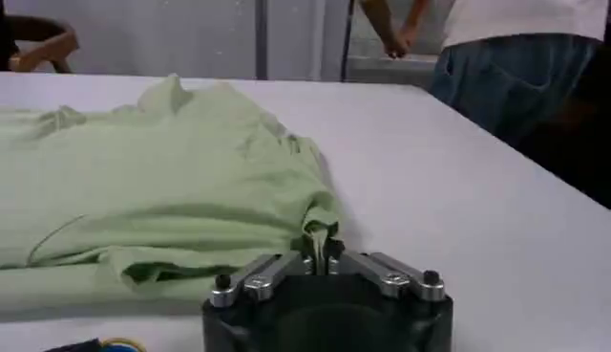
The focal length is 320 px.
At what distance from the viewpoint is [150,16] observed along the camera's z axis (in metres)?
1.652

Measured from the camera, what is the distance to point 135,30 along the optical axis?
5.524 ft

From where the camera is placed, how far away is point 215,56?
5.945 ft

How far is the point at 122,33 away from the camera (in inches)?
66.37

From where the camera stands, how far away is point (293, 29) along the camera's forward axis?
1.738 m

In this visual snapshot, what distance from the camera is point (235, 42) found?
5.820ft

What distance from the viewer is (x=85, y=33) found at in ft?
5.475

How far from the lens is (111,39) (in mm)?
1703

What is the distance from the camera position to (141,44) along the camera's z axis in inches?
68.10
